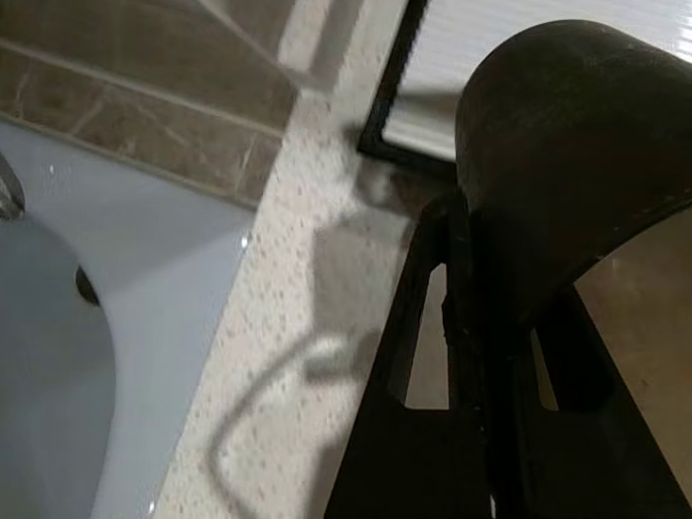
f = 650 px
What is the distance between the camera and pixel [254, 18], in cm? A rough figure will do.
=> Looks like 27 cm.
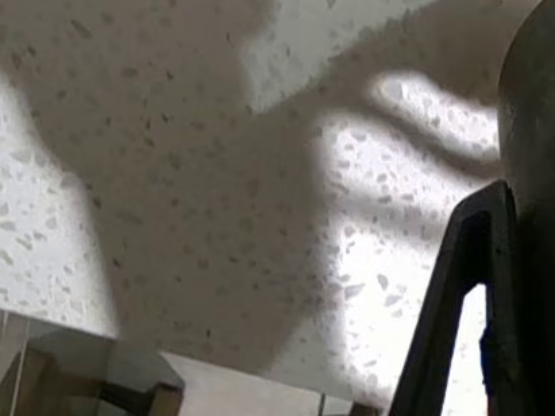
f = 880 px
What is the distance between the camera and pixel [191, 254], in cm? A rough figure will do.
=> Looks like 27 cm.
